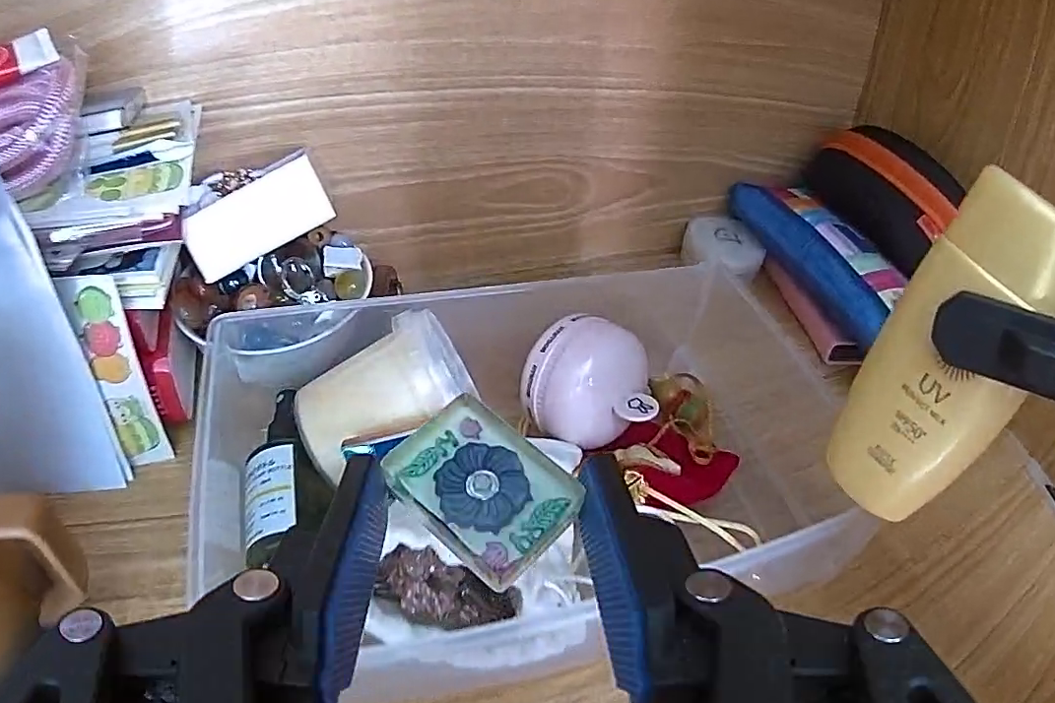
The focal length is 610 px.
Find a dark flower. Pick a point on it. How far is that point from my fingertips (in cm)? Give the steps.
Where the fingertips would meet: pixel (484, 476), depth ≈ 13.1 cm
Dark flower: pixel (483, 483), depth ≈ 11.8 cm
Ahead = object depth - fingertip depth = 11.8 - 13.1 = -1.3 cm
Right of the fingertips ≈ 0.0 cm
Down from the fingertips ≈ -0.2 cm
Distance = sqrt(ahead^2 + right^2 + down^2) = sqrt((-1.3)^2 + 0.0^2 + (-0.2)^2) = 1.3 cm
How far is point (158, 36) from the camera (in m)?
0.26
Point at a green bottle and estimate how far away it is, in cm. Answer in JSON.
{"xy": [286, 488], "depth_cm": 21.8}
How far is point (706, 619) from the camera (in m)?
0.07
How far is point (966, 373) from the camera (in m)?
0.12
